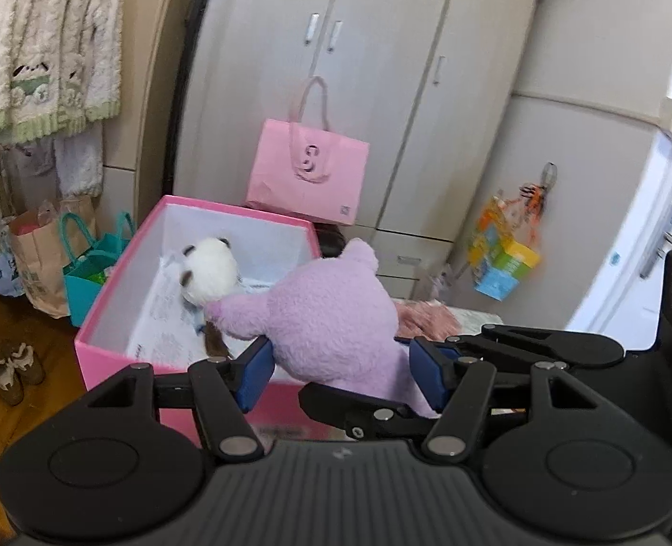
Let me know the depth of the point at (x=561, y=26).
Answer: I'd estimate 0.801 m.
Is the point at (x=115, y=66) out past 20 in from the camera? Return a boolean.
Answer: true
